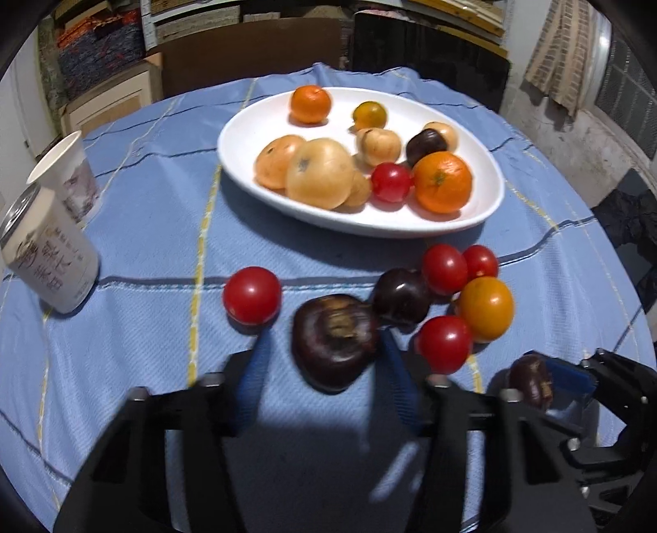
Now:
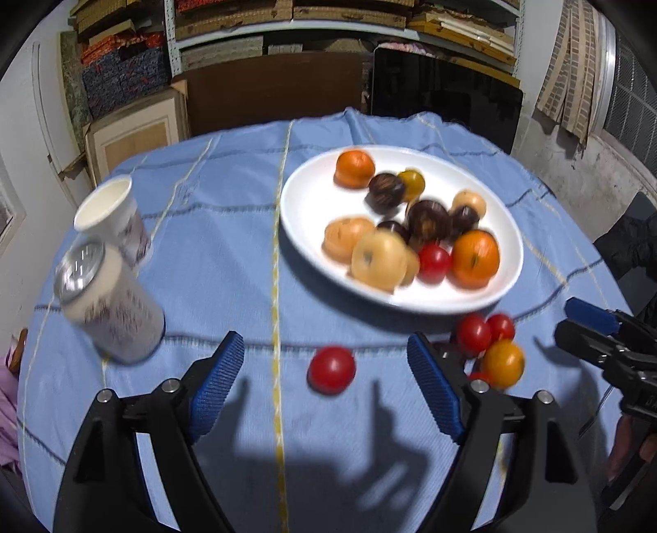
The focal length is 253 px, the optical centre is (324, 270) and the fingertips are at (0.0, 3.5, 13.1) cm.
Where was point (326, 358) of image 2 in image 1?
[243, 281]
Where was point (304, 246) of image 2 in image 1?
[237, 172]
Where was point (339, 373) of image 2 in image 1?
[257, 298]
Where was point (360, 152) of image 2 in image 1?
[315, 87]
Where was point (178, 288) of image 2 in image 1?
[117, 234]
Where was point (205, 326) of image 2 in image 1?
[133, 267]
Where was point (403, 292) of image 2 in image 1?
[351, 215]
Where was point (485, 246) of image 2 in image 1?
[452, 164]
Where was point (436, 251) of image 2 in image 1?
[392, 169]
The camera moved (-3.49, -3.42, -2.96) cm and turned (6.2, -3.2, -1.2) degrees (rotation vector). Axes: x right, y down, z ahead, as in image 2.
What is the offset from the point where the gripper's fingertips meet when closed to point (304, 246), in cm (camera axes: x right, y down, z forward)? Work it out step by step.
Match in image 1: (237, 172)
Lens distortion: too large to triangulate
Depth ≈ 18.9 cm
Right of the camera = (x − centre x) × depth ÷ focal length = (304 − 324) × 18.9 ÷ 253 = -1.5 cm
Down from the camera = (y − centre y) × depth ÷ focal length = (246 − 270) × 18.9 ÷ 253 = -1.8 cm
Offset = (right, down, depth) − fingertips = (-1.5, -1.8, 18.9) − (0.0, 3.5, 13.1) = (-1.5, -5.3, 5.8) cm
Would the fingertips close on that exact spot? no
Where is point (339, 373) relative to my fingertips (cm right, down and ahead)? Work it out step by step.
Match in image 1: (257, 298)
Lens distortion: small
With the camera's turn undone = (257, 298) rotated by (-6.2, 3.2, 1.2) degrees = (270, 324)
Parallax in x = 270 − 339 = -69 px
Pixels from centre = 270 − 324 = -54 px
Depth = (focal length × move right − pixels from centre × move ahead) ÷ parallax = (253 × (-3.49) − (-54) × (-2.96)) ÷ (-69) = (-882.97 − 159.84) ÷ (-69) = -1042.81 ÷ (-69) = 15.1 cm
Right of the camera ≈ 0.9 cm
Down from the camera ≈ 6.6 cm
Offset = (right, down, depth) − fingertips = (0.9, 6.6, 15.1) − (0.0, 3.5, 13.1) = (0.9, 3.1, 2.0) cm
Would the fingertips close on that exact spot? no
